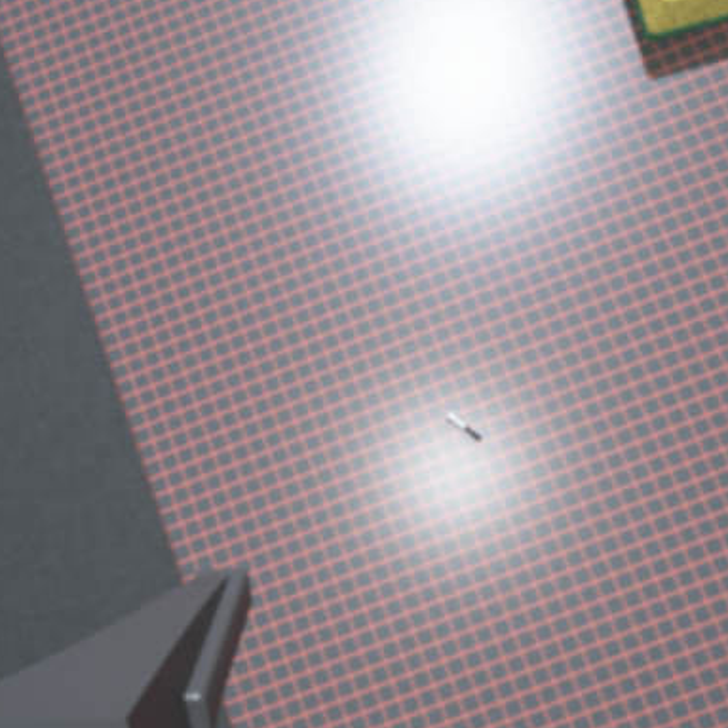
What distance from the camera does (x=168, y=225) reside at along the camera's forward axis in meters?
0.36

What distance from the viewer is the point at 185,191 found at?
364 mm

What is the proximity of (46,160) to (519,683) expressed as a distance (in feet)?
1.15

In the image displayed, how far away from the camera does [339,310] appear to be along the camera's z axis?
34.2cm

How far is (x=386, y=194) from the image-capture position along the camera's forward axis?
1.148 ft

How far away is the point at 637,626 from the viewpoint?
0.30 meters

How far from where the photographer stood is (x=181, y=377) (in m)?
0.35

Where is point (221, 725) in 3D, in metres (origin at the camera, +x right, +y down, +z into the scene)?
(-0.195, 0.496, 0.929)

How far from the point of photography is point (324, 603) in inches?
12.52

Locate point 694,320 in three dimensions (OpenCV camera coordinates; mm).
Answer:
(156, -20, 320)

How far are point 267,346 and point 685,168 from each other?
220mm

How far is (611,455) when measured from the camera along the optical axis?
12.36 inches

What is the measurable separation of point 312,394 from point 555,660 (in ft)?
0.55
